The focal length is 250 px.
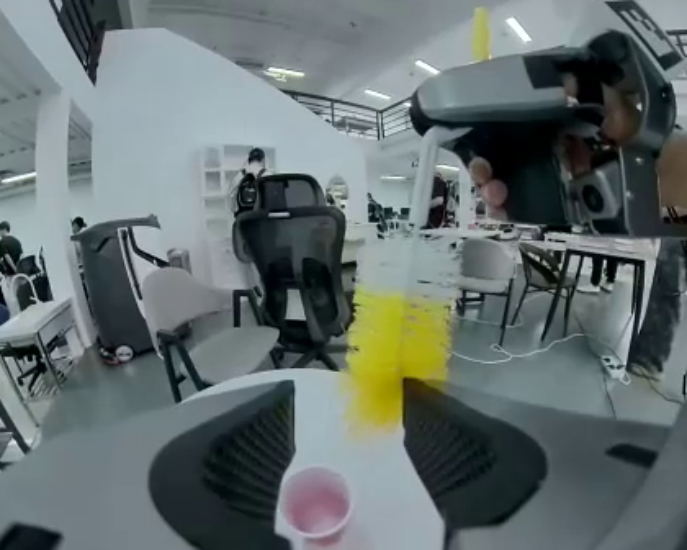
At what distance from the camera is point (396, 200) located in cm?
818.8

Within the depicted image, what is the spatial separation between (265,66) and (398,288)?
8868 millimetres

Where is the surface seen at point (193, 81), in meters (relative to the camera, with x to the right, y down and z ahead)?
(-1.949, -2.463, 2.367)

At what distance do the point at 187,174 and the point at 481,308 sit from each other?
12.101 ft

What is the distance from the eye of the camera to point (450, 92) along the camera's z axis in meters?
0.098

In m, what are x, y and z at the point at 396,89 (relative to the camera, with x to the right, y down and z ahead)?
(1.810, -6.414, 7.116)

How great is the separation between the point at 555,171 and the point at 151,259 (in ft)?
7.585

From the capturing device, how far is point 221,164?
2671 mm

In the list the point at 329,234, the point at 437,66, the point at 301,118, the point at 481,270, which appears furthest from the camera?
the point at 437,66

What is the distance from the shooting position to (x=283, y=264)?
3.890ft

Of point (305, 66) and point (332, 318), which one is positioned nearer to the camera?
point (332, 318)

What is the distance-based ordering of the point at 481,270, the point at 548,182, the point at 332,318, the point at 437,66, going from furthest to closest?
the point at 437,66 → the point at 481,270 → the point at 332,318 → the point at 548,182

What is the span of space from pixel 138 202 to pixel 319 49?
259.78 inches

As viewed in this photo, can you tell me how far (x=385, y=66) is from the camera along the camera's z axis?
5.843 metres

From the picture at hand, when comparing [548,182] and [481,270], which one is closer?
[548,182]

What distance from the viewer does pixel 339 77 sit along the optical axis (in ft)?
22.047

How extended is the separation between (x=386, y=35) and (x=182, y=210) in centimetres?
658.8

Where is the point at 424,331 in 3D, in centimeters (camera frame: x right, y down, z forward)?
(4.4, 3.1, 12.8)

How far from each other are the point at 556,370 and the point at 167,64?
16.331 ft

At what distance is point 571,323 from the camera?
1.714 meters

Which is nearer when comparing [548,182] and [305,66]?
[548,182]

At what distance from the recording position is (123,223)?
1.507 m

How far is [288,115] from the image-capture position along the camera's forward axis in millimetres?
3128
